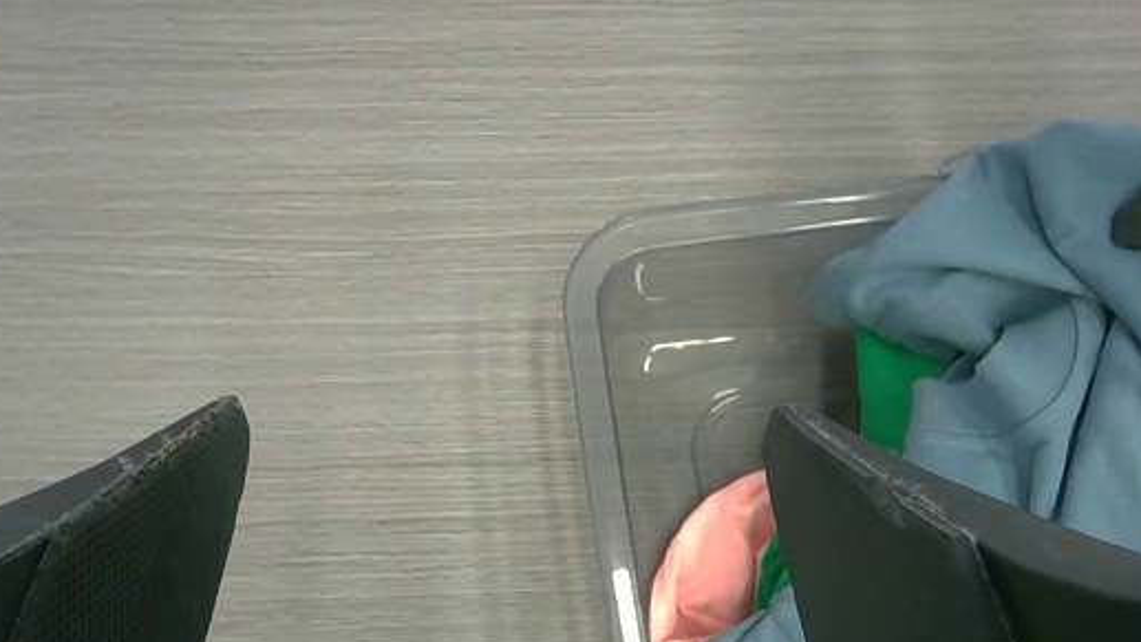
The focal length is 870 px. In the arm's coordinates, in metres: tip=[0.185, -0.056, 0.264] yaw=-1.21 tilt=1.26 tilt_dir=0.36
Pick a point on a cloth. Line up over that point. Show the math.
Cloth: pixel (700, 594)
Spot straight below the gripper: (514, 574)
Gap right in the image ≈ 0.079 m
Gap up in the image ≈ -0.011 m
Image right, in the arm's axes = (cos(yaw), sin(yaw)) = (cos(-1.21), sin(-1.21)) = (0.353, -0.936)
Image up, in the arm's axes = (-sin(yaw), cos(yaw)) = (0.936, 0.353)
Move = gap right * image right + gap up * image up = 0.079 * (0.353, -0.936) + (-0.011) * (0.936, 0.353) = (0.018, -0.078) m
Goal = tip + move = (0.185, -0.056) + (0.018, -0.078) = (0.203, -0.134) m
Length of the move = sqrt(0.018^2 + (-0.078)^2) = 0.080 m
Lined up to begin with (within 0.02 m)? 0.080 >= 0.02, so no
